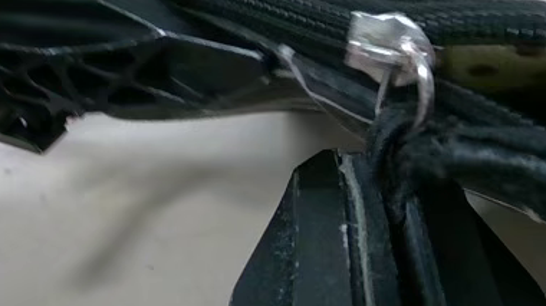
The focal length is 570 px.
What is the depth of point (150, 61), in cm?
10.8
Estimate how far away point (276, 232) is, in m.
0.071
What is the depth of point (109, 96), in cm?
11.9
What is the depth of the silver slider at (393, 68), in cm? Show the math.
Actual span ≈ 1.1 cm
Edges: (350, 67), (432, 70)
Span in pixels = √((432 - 350)² + (70 - 67)²) = 82 px
Distance from the camera = focal length · actual span / span in pixels = 570 · 1.1 / 82 = 7.6 cm
